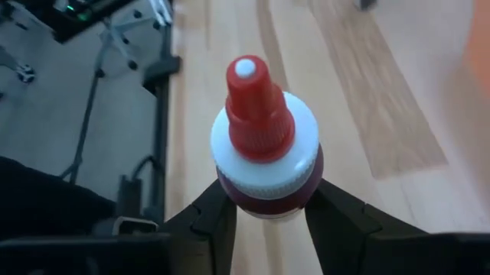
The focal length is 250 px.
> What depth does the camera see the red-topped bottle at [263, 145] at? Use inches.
2.4
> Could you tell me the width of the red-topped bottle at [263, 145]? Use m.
0.031
